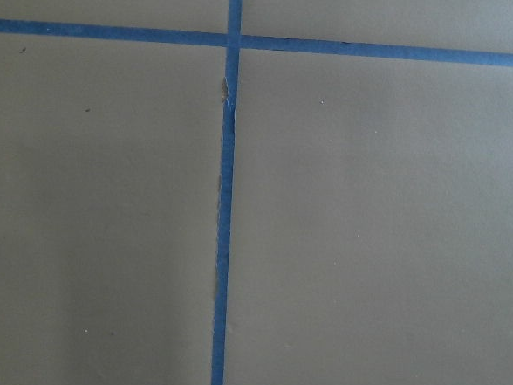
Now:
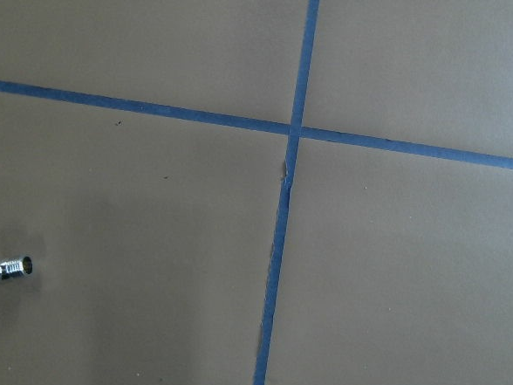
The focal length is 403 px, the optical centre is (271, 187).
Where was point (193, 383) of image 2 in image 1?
[147, 334]
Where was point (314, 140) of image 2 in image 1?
[257, 50]
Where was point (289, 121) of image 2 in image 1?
[225, 30]
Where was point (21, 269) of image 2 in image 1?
out of view
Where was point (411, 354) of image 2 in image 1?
[385, 283]
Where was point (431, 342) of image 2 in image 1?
[406, 269]
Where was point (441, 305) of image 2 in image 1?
[416, 228]
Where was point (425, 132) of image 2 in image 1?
[388, 29]
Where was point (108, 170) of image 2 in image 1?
[19, 108]
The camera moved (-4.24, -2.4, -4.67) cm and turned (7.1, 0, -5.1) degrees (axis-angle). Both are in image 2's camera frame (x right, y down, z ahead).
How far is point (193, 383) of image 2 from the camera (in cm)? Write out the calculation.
Match in image 1: (147, 334)
Lens distortion: small
With the camera's turn undone = (147, 334) rotated by (-7.1, 0, 5.1) degrees = (125, 381)
Shift in x = 125 - 193 = -68 px
Pixels from centre = 125 - 271 = -146 px
Depth = (focal length * move right - pixels from centre * move ahead) / shift = (403 * (-4.24) - (-146) * (-4.67)) / (-68) = (-1708.72 - 681.82) / (-68) = -2390.54 / (-68) = 35.2 cm
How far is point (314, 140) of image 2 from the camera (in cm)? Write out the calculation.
Match in image 1: (257, 50)
Lens distortion: small
With the camera's turn undone = (257, 50) rotated by (-7.1, 0, 5.1) degrees = (267, 103)
Shift in x = 267 - 314 = -47 px
Pixels from centre = 267 - 271 = -4 px
Depth = (focal length * move right - pixels from centre * move ahead) / shift = (403 * (-4.24) - (-4) * (-4.67)) / (-47) = (-1708.72 - 18.68) / (-47) = -1727.4 / (-47) = 36.8 cm
